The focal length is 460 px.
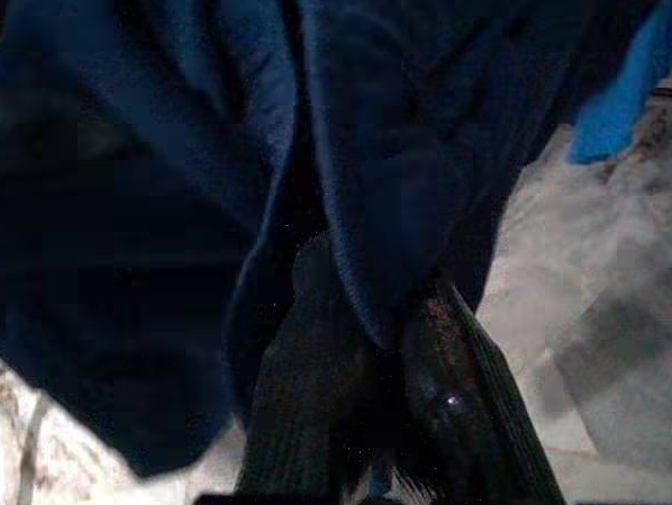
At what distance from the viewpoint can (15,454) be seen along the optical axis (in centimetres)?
78.9

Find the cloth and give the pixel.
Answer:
(364, 126)

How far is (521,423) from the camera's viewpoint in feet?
0.206

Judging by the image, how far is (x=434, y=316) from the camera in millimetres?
64

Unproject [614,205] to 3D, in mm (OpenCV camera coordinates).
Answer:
(544, -92, 894)

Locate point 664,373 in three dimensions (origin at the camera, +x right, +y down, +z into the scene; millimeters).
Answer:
(498, 184, 698)

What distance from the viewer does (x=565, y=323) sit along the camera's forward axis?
772 millimetres

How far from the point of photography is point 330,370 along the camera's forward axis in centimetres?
5.6

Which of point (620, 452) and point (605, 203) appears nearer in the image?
point (620, 452)

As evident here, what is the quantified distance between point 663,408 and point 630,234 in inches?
12.73

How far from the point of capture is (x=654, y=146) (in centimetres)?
96.5

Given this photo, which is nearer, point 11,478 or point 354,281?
point 354,281

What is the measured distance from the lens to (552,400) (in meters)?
0.705

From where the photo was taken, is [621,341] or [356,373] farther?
[621,341]

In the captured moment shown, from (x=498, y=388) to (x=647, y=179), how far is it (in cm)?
105.9

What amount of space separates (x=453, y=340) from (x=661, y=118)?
1221 mm

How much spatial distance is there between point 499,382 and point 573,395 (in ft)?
2.474

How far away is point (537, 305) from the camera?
0.800 meters
